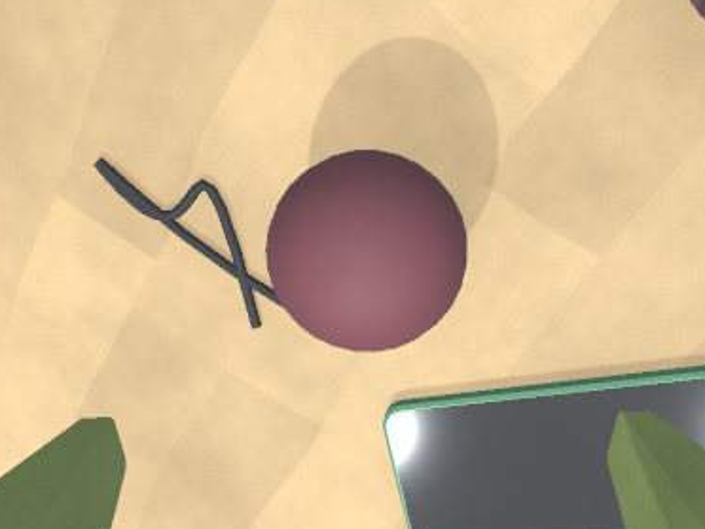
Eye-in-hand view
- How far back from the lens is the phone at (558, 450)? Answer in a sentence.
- I'd say 25.7 centimetres.
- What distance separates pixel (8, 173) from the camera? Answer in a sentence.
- Pixel (8, 173) sits about 28.4 centimetres away.
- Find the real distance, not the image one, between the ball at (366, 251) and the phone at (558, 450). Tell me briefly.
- Roughly 12.6 centimetres in a straight line.
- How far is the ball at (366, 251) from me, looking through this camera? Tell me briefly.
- About 19.1 centimetres.
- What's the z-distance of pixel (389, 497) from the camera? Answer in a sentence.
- Pixel (389, 497) sits about 29.0 centimetres away.
